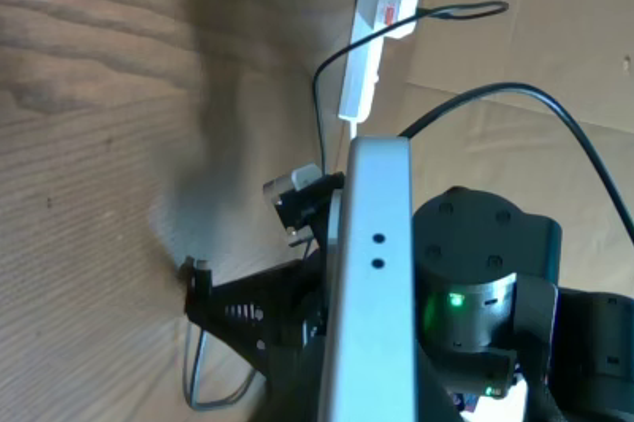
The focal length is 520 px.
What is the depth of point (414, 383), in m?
0.073
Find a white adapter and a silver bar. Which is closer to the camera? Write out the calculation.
White adapter: at (385, 0), depth ≈ 52.0 cm
Silver bar: at (368, 387), depth ≈ 7.1 cm
Depths: 7.1 < 52.0
Closer to the camera: silver bar
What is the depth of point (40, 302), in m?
0.214
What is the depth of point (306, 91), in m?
0.467
